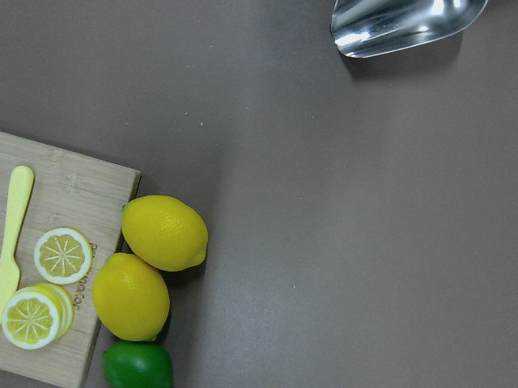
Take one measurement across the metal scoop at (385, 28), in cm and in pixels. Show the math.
True size ≈ 12.8 cm
Opposite edges: (330, 28), (464, 28)
Apparent size = 464 − 330 = 134 px
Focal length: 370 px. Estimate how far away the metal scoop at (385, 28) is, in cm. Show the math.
Distance from the camera = focal length × true size ÷ apparent size = 370 × 12.8 ÷ 134 = 35.3 cm
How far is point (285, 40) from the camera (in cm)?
40.1
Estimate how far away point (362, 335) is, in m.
0.40
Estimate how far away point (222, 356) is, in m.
0.40
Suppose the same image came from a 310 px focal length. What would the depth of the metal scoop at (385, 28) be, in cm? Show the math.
Distance from the camera = focal length × true size ÷ apparent size = 310 × 12.8 ÷ 134 = 29.6 cm
